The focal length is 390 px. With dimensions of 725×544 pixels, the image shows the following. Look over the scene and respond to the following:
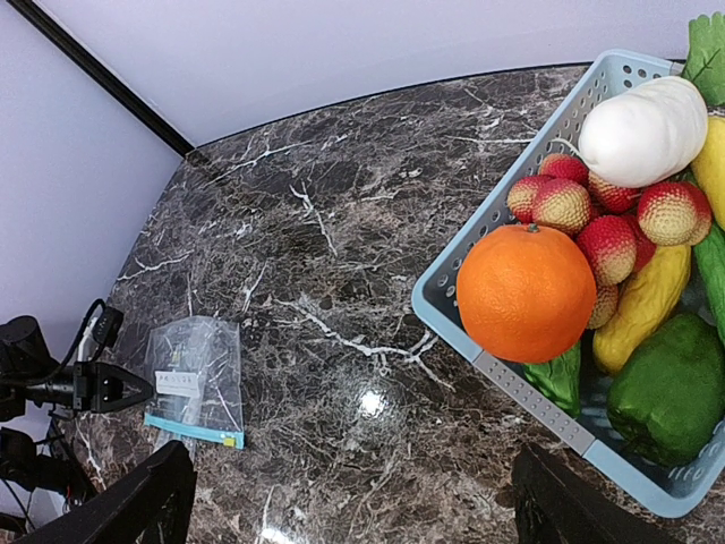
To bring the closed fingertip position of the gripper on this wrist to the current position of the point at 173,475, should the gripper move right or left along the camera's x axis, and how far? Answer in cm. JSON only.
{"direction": "left", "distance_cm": 4.6}

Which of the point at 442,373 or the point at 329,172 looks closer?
the point at 442,373

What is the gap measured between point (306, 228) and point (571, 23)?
42.0cm

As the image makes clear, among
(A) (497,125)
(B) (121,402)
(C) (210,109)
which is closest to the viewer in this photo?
(A) (497,125)

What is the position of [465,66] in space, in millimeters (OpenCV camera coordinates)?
(158, -288, 474)

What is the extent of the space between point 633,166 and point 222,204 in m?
0.591

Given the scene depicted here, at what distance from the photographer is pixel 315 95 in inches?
24.50

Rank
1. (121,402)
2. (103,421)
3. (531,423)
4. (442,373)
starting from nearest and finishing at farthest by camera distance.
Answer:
(531,423), (442,373), (121,402), (103,421)

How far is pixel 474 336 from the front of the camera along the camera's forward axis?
19.1 centimetres

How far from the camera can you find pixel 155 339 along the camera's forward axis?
532 millimetres

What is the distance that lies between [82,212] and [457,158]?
767 mm

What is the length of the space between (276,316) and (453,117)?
1.023 feet

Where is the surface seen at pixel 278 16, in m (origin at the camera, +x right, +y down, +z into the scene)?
(-0.111, -0.385, 0.489)

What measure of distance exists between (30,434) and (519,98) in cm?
108.1

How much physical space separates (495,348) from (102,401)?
466 mm

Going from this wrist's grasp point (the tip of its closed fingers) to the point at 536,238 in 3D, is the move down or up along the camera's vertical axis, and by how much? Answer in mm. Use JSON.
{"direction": "up", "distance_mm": 68}

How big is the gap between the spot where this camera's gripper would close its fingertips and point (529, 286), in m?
0.114

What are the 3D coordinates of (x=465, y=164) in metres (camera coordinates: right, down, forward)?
(0.119, -0.114, 0.386)

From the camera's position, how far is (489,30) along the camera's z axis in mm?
407

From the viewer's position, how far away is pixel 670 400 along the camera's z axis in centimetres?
14.5

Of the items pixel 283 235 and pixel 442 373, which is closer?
pixel 442 373

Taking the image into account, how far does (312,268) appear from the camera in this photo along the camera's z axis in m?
0.429

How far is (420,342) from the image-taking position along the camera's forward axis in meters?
0.318

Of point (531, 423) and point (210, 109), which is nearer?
point (531, 423)

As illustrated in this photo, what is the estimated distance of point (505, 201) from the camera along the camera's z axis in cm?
25.3

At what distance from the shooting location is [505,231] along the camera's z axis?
184mm

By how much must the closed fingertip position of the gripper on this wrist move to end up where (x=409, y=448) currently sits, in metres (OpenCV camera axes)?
(0.044, 0.083, 0.184)
